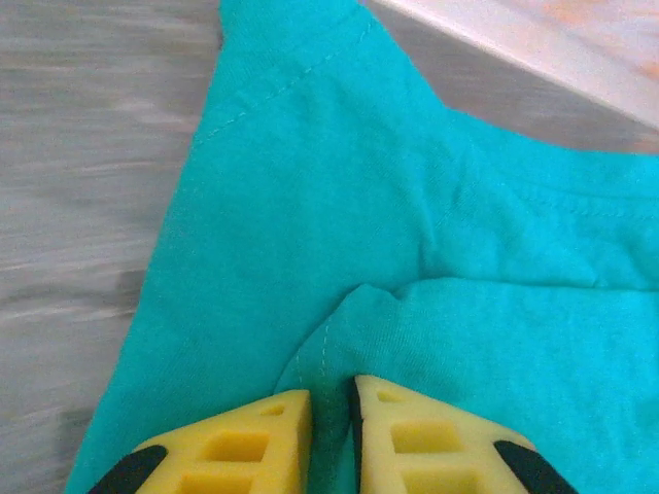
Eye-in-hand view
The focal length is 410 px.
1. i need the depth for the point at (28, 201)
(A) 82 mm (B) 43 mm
A
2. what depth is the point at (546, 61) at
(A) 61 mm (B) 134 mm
B
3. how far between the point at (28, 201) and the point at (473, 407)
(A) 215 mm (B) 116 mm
B
